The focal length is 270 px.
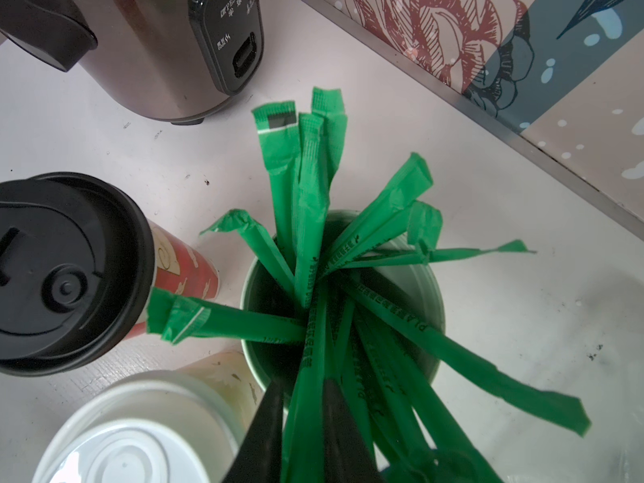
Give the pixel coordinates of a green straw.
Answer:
(309, 335)

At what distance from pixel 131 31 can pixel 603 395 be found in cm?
52.6

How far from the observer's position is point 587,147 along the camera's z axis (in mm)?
339

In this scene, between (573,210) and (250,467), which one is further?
(573,210)

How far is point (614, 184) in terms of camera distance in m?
0.352

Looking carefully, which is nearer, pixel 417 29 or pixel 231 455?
pixel 231 455

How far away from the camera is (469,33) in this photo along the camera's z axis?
32.0 cm

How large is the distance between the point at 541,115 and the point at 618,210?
14.5 cm

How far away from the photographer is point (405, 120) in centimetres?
33.9

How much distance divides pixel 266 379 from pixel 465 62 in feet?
1.308

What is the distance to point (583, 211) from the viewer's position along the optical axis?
1.104 ft

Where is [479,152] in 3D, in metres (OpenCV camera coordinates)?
(0.187, -0.100, 0.340)

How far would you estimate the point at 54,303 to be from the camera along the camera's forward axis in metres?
0.106

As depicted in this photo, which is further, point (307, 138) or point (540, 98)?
point (540, 98)

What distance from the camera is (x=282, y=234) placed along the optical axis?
130 millimetres

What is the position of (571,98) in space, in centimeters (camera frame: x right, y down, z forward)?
(26.9, -14.5, 31.2)

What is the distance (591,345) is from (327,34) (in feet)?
1.477

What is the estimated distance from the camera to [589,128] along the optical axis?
324 millimetres
